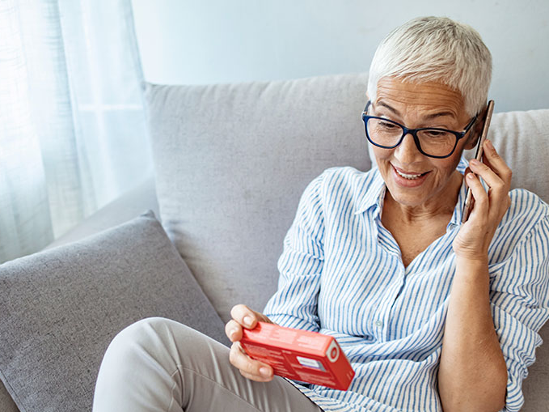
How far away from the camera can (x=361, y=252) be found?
132cm

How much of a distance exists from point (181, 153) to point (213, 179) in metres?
0.11

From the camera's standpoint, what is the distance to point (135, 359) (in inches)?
41.5

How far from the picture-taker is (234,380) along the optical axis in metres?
1.11

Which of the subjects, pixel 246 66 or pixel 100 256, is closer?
pixel 100 256

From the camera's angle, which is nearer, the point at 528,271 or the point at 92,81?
the point at 528,271

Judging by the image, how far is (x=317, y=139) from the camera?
1.54 metres

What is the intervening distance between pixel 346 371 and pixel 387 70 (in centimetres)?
53

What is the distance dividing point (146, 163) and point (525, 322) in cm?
145

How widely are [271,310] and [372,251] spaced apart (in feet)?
0.81

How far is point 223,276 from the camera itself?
1617 millimetres

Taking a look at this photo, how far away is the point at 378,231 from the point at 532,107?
28.4 inches

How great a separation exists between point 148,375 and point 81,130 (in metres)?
1.15

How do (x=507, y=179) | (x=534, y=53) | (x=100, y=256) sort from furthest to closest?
(x=534, y=53)
(x=100, y=256)
(x=507, y=179)

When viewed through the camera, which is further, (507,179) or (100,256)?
(100,256)

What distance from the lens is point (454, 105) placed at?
1161mm

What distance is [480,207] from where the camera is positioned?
1.14 meters

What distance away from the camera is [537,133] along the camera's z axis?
1.39m

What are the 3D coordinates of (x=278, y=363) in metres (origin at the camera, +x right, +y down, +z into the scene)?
(0.01, 0.25, 1.05)

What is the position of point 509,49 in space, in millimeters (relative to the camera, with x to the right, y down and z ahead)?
(618, -410, 1743)

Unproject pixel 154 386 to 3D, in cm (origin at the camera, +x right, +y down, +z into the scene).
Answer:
(-19, 28, 103)

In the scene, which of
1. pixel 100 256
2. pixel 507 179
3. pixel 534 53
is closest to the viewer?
pixel 507 179

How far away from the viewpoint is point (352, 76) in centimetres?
159
